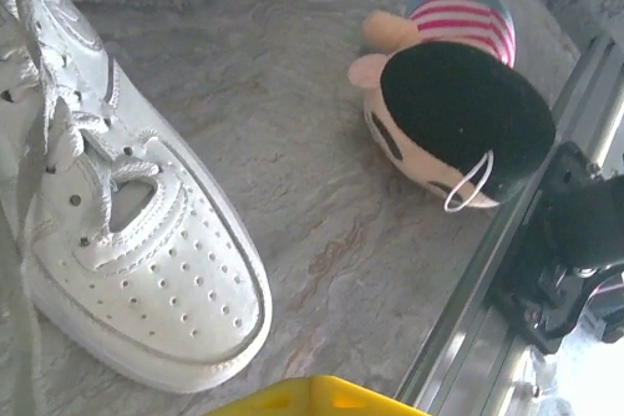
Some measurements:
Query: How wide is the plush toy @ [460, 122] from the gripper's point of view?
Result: approximately 8.8 centimetres
